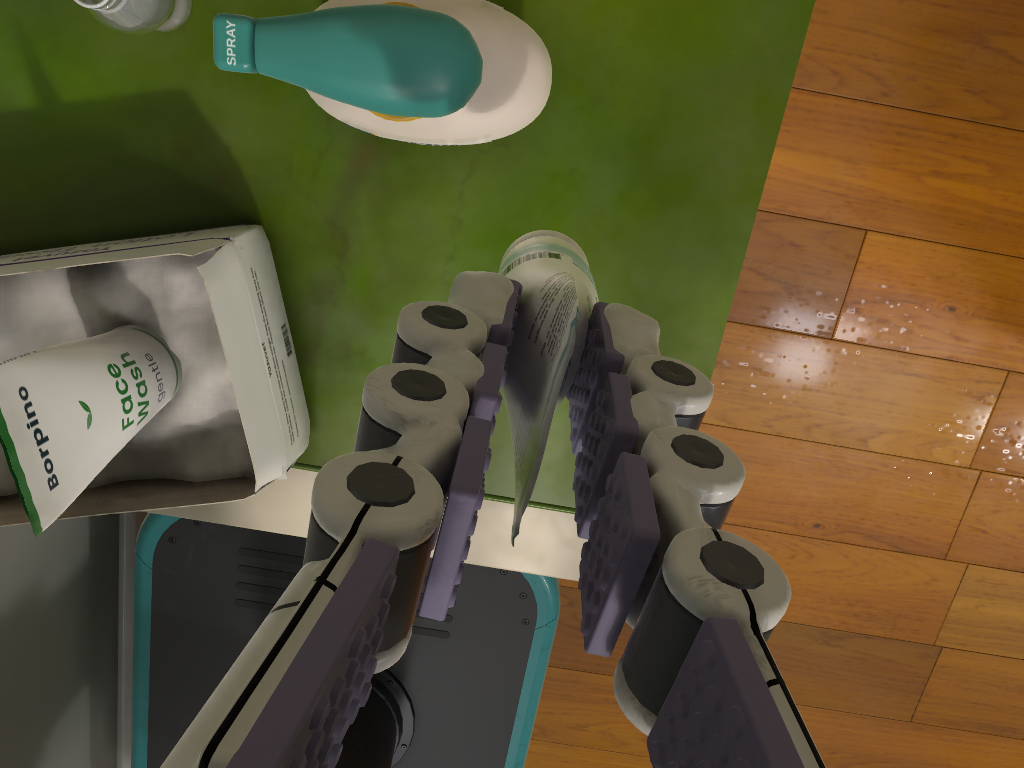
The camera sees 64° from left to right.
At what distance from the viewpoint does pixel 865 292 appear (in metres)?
1.010

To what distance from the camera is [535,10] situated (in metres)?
0.360

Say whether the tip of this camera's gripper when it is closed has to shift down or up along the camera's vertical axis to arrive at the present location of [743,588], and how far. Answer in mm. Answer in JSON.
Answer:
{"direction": "down", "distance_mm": 23}

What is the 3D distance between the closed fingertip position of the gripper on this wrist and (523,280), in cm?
2.8

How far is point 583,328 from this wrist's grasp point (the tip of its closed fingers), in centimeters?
1.5

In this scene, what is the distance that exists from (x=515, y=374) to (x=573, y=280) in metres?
0.023

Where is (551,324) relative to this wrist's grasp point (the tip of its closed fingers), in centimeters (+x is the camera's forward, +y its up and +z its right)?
(-1.0, 1.0, 0.1)

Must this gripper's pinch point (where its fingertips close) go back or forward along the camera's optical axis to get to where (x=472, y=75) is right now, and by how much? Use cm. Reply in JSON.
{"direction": "forward", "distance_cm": 6.1}

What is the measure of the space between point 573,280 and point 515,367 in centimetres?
2.2

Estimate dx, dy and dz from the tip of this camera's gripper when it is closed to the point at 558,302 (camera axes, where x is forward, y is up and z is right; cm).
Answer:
(-1.0, 1.4, 0.2)

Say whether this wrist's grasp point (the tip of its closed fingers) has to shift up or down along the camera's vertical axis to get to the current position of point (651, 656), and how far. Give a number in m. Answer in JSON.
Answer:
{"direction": "down", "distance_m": 0.033}

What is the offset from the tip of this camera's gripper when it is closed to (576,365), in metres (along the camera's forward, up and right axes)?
(0.010, 0.003, 0.007)

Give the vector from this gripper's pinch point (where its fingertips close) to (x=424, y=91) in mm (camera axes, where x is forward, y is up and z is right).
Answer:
(55, 73, -28)

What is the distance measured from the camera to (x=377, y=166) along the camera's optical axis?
384 mm

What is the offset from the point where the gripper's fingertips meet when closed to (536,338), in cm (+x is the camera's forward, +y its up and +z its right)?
(-0.4, 0.8, -0.1)

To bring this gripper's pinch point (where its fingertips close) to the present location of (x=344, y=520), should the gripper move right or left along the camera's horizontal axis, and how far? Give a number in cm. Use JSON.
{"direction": "left", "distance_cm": 2.4}

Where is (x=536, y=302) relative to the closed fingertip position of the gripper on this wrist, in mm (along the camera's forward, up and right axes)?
(2, 15, -1)

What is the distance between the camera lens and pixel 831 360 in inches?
41.00

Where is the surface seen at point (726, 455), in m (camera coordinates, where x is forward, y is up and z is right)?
(0.118, -0.010, 0.031)

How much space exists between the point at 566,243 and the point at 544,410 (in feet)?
0.317
